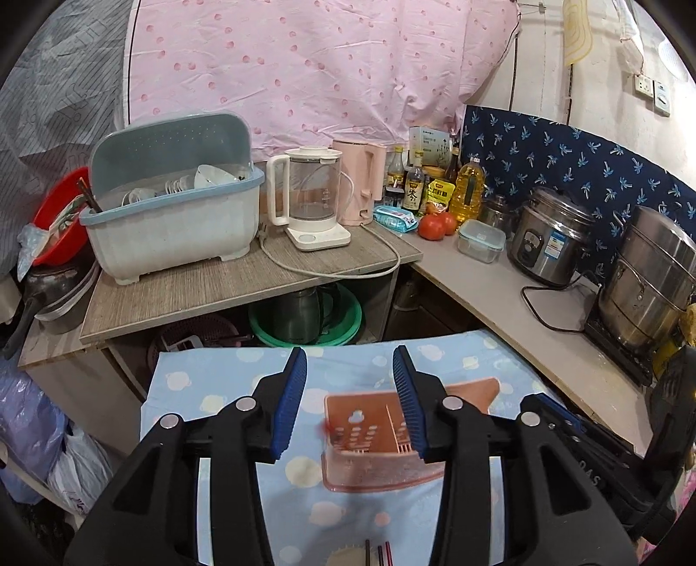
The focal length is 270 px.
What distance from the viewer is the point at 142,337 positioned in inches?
22.57

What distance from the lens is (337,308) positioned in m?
0.82

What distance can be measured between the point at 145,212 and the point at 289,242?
36.0 centimetres

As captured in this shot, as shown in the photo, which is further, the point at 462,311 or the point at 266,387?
the point at 462,311

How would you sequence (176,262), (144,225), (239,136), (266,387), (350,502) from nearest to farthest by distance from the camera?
(266,387), (350,502), (144,225), (176,262), (239,136)

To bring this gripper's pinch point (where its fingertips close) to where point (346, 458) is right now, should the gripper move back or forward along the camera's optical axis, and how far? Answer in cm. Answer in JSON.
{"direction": "forward", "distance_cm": 5.6}

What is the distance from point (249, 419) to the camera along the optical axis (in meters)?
0.07

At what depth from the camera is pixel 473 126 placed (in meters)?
0.97

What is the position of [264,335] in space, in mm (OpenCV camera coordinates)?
(-230, 144, 696)

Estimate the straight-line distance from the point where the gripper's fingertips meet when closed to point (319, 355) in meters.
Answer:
0.34

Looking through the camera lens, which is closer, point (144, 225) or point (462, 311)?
point (144, 225)

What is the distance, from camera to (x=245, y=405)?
0.07 m

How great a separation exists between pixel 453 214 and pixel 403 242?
0.29 metres

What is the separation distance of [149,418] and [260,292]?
30.4 cm

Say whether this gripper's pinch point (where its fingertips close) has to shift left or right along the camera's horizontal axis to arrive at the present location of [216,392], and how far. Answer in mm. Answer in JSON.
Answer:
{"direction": "left", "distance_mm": 205}

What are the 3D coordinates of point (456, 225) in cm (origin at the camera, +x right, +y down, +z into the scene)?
(37.2, -19.7, 85.9)

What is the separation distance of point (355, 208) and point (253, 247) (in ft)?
1.01

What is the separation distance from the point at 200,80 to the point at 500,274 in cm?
99.3

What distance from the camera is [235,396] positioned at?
0.36 meters

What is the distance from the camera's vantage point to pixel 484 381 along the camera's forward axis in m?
0.25

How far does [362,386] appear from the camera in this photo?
1.325ft

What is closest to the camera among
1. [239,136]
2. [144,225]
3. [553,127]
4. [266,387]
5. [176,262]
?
[266,387]

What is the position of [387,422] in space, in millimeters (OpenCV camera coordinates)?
(41, 147, 254)

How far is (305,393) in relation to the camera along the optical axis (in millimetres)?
381

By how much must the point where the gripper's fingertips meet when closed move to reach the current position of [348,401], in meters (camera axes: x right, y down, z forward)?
(0.000, 0.076, 0.104)

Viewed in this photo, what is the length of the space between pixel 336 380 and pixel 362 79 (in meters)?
0.87

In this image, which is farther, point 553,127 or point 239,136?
point 553,127
